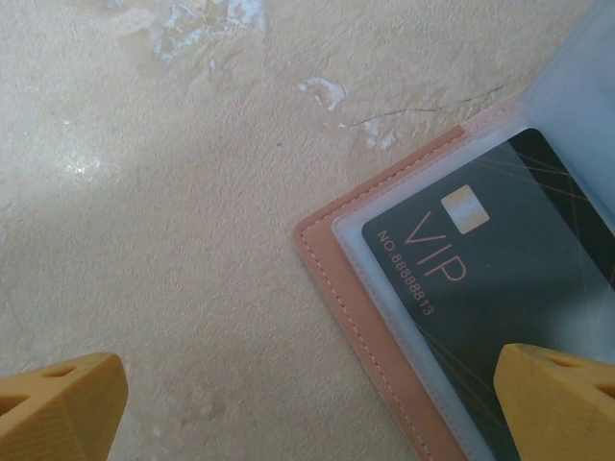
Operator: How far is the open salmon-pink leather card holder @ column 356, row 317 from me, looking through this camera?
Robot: It's 10.9 centimeters away.
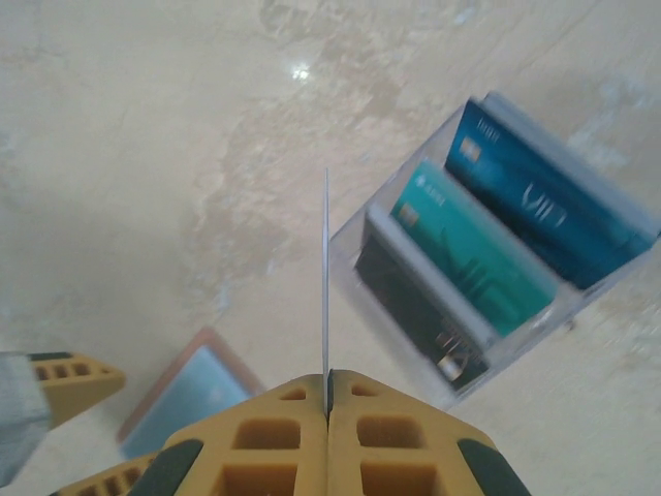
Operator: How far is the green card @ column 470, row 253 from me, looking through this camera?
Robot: It's 19.1 centimeters away.
